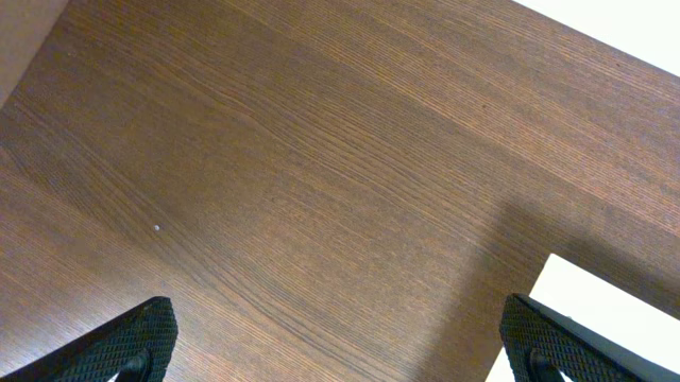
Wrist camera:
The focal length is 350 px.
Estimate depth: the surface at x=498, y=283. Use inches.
13.2
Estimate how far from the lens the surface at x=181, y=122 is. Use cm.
37.5
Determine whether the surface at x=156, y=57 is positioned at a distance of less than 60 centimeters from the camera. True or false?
true
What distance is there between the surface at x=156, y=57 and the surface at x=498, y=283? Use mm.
439
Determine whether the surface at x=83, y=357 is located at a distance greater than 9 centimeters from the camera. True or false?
false
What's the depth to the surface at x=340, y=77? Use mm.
370
